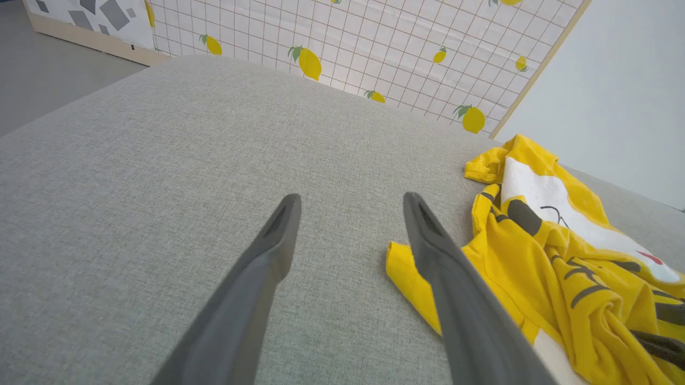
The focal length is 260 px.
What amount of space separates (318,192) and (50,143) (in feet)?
0.728

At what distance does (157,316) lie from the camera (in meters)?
0.133

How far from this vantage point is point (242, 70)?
0.368 metres

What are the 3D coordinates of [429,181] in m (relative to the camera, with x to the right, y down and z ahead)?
(0.088, -0.002, 0.263)

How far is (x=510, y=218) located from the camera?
21.4 cm

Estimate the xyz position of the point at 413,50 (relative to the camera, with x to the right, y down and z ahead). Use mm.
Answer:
(216, -397, 777)

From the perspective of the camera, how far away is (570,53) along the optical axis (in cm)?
84.6

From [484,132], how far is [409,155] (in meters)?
0.749

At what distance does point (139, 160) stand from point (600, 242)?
1.353ft

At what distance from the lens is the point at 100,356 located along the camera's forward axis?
11.6cm

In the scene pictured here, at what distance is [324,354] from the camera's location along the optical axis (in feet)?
0.452

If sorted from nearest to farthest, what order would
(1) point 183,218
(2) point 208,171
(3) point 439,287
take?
(3) point 439,287 → (1) point 183,218 → (2) point 208,171

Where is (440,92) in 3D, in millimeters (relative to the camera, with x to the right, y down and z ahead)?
(318, -294, 841)

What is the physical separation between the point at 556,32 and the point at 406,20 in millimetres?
411

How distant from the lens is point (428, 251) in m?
0.079

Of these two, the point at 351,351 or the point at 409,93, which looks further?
the point at 409,93

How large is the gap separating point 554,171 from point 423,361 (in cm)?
24.7

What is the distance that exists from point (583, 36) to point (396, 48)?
0.616 meters

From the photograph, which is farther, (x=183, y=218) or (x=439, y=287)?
(x=183, y=218)

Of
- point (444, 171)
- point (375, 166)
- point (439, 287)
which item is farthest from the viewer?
point (444, 171)

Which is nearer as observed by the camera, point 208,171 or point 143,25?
point 208,171

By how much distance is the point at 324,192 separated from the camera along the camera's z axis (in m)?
0.218

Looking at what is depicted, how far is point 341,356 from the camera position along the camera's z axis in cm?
13.9
